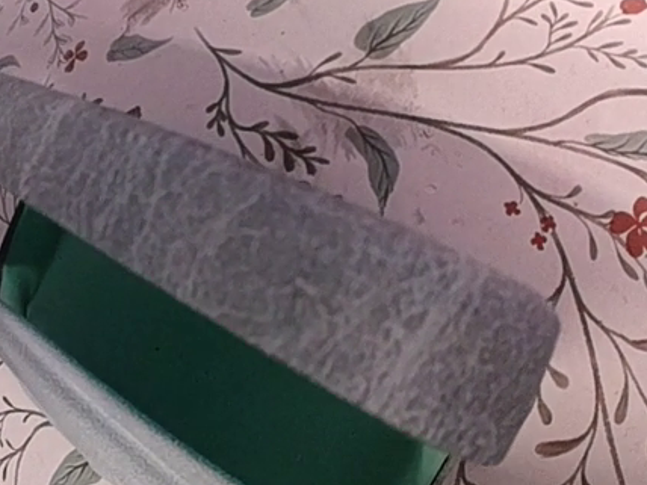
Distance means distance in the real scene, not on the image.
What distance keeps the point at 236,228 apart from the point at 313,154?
0.315ft

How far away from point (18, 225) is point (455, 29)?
0.158m

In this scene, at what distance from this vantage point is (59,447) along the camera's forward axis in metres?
0.154

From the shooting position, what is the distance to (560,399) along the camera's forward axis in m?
0.110

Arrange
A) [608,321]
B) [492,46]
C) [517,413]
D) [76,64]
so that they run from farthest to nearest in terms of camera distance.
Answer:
1. [76,64]
2. [492,46]
3. [608,321]
4. [517,413]

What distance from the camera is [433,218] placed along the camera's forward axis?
0.129 metres

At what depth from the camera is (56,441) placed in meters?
0.154

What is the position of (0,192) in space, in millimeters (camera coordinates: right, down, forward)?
(-138, -24, 192)

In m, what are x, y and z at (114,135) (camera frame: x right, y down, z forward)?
(-0.026, -0.014, 0.059)

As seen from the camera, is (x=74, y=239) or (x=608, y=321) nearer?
(x=608, y=321)

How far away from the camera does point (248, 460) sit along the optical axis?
12.9 centimetres

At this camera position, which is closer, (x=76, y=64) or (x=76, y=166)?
(x=76, y=166)

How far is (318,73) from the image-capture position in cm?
15.0

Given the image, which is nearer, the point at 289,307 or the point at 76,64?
the point at 289,307

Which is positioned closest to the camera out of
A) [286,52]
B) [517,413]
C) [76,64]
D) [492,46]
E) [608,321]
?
[517,413]

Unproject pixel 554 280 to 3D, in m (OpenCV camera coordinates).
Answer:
(0.056, 0.008, 0.116)

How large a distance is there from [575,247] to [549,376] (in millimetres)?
32

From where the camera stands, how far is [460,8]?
0.139 m

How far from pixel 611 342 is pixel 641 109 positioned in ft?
0.199

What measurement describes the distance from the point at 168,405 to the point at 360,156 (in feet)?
0.294

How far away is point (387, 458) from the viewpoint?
118 mm

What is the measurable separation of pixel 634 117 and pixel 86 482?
199 millimetres

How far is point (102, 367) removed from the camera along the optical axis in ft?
0.495
